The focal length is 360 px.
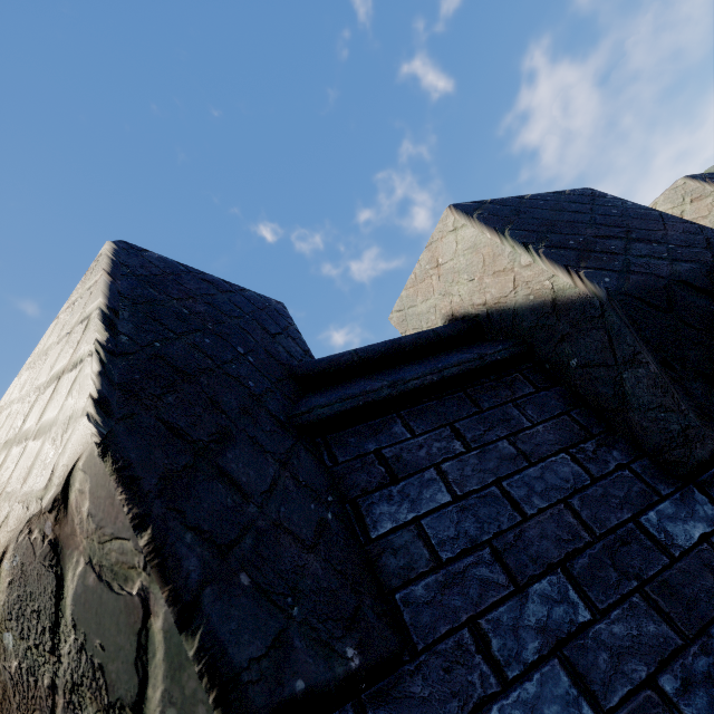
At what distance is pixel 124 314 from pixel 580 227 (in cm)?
232

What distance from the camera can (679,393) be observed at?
1345 millimetres

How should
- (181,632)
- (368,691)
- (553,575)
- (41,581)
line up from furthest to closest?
1. (553,575)
2. (368,691)
3. (41,581)
4. (181,632)

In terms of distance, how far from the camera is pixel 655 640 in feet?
3.37

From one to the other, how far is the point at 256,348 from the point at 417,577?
119 centimetres

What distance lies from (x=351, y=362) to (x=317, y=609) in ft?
3.93

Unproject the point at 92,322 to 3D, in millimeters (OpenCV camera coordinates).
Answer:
(-878, -113, 1183)

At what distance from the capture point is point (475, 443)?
152 cm

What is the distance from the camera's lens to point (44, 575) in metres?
0.84

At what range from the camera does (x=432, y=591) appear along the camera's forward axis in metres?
1.09

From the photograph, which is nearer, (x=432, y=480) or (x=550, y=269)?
(x=432, y=480)

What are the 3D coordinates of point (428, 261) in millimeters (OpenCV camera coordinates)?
(516, -684, 2559)

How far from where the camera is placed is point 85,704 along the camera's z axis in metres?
0.73

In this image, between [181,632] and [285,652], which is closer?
[181,632]

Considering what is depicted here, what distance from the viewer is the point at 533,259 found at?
178cm

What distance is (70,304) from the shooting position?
1569 mm

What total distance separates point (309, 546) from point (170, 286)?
1256 mm

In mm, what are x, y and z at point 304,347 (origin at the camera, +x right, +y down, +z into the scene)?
(-342, -61, 2307)

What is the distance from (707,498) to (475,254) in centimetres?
151

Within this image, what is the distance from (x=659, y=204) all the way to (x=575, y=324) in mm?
2808

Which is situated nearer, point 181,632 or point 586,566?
point 181,632

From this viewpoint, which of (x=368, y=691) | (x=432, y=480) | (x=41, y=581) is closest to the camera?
(x=41, y=581)

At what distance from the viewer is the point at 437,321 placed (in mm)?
2641
